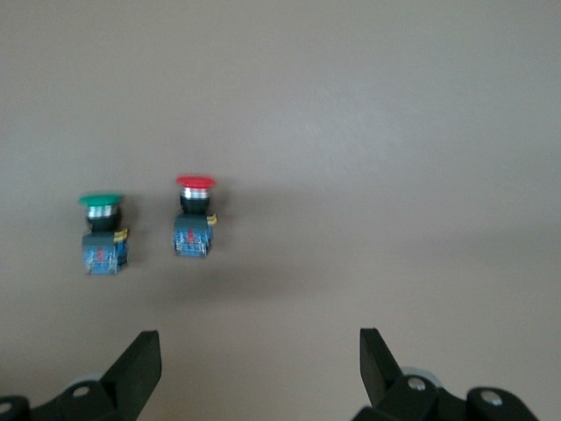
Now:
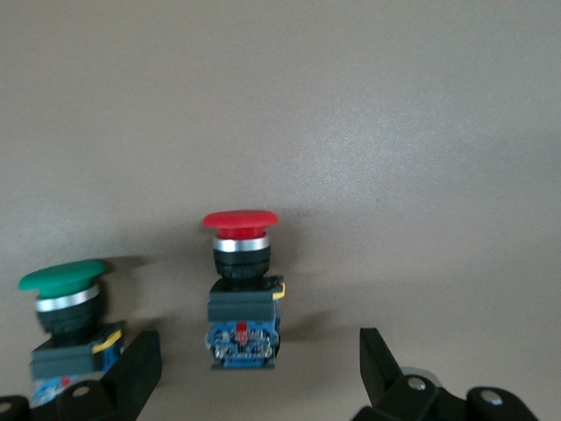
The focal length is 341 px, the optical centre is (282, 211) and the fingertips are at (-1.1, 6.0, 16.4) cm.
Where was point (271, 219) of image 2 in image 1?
[212, 183]
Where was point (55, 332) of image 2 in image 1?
[94, 228]
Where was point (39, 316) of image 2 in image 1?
[87, 219]
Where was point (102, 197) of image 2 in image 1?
[121, 158]
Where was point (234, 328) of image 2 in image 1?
[186, 236]
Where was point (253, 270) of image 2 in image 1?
[199, 208]
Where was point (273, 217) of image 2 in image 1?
[213, 183]
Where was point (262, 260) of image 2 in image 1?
[205, 204]
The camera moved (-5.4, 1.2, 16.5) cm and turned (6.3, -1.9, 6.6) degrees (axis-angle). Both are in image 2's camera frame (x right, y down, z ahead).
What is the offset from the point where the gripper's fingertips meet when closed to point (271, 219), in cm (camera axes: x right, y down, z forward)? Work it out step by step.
Match in image 1: (212, 183)
Lens distortion: small
Without the rotation = (212, 183) rotated by (-6.3, 1.9, -6.6) degrees = (223, 228)
Parallax in x = 223 - 271 = -48 px
Pixels from centre = 223 - 282 = -59 px
Depth = (focal length * move right - pixels from centre * move ahead) / parallax = (341 * (-5.4) - (-59) * 16.5) / (-48) = (-1841.4 - (-973.5)) / (-48) = -867.9 / (-48) = 18.1 cm
Right of the camera = (x - centre x) * depth / focal length = (271 - 282) * 18.1 / 341 = -0.6 cm
Down from the camera = (y - centre y) * depth / focal length = (219 - 211) * 18.1 / 341 = 0.4 cm
Offset = (right, down, depth) - fingertips = (-0.6, 0.4, 18.1) - (-1.1, 6.0, 16.4) = (0.5, -5.6, 1.7) cm
Would the fingertips close on that exact spot? no
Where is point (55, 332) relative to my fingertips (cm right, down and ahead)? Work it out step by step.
Match in image 1: (94, 228)
Lens distortion: small
Without the rotation = (94, 228) rotated by (-6.3, 1.9, -6.6) degrees = (111, 286)
Parallax in x = 111 - 55 = 56 px
Pixels from centre = 111 - 282 = -171 px
Depth = (focal length * move right - pixels from centre * move ahead) / parallax = (341 * (-5.4) - (-171) * 16.5) / 56 = (-1841.4 - (-2821.5)) / 56 = 980.1 / 56 = 17.5 cm
Right of the camera ~ -11.8 cm
Down from the camera ~ 6.3 cm
Offset = (right, down, depth) - fingertips = (-11.8, 6.3, 17.5) - (-1.1, 6.0, 16.4) = (-10.7, 0.3, 1.1) cm
Would the fingertips close on that exact spot? no
